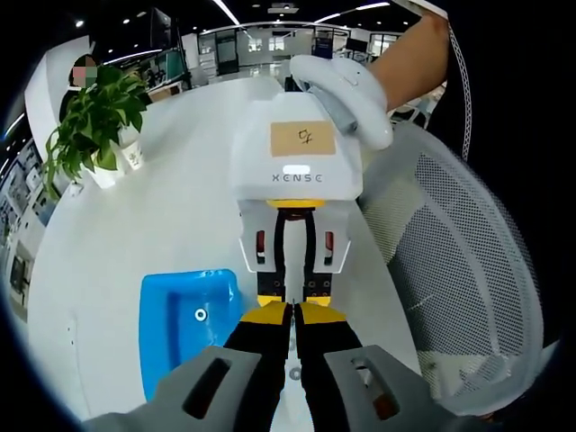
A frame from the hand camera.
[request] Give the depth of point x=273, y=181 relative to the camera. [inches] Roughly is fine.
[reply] 3
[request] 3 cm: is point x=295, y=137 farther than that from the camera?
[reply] yes
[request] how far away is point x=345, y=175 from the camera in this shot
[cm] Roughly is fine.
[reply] 7
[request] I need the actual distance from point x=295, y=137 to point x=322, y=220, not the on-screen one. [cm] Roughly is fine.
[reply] 8
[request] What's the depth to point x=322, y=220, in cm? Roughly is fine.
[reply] 14
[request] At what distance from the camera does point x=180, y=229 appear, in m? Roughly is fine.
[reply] 0.27
